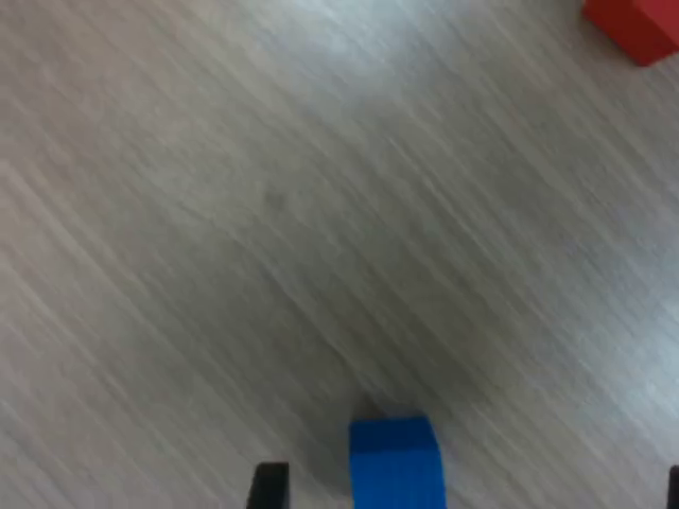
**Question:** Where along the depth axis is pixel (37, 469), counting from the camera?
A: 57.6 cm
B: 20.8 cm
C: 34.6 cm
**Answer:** B

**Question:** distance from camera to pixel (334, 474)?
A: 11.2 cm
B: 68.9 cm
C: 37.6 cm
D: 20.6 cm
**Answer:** D

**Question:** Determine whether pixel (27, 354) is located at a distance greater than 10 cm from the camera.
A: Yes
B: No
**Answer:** A

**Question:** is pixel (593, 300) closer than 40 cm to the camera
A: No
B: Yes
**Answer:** B

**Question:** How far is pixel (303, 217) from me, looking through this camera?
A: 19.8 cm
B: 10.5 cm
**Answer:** A

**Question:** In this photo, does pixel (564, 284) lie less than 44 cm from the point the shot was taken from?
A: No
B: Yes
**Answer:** B

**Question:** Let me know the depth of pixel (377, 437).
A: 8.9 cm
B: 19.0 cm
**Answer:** B

